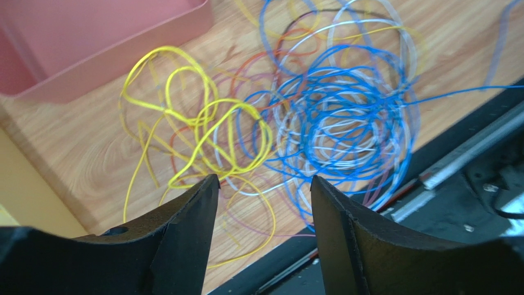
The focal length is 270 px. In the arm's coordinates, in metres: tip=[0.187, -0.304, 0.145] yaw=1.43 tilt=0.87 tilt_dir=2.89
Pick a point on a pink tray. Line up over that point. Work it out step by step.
Pink tray: at (75, 42)
Where the gripper would land: (248, 165)
Gap right in the picture ≈ -0.169 m
Gap up in the picture ≈ 0.119 m
Picture right, in the arm's axes = (cos(yaw), sin(yaw)) = (cos(1.43), sin(1.43)) = (0.140, 0.990)
Picture up, in the arm's axes = (-sin(yaw), cos(yaw)) = (-0.990, 0.140)
Move = gap right * picture right + gap up * picture up = -0.169 * (0.140, 0.990) + 0.119 * (-0.990, 0.140) = (-0.141, -0.151) m
Target = tip + move = (0.187, -0.304) + (-0.141, -0.151) = (0.046, -0.455) m
Length of the move = sqrt((-0.141)^2 + (-0.151)^2) = 0.207 m
Lined up before moving (within 0.02 m)? 0.207 >= 0.02, so no
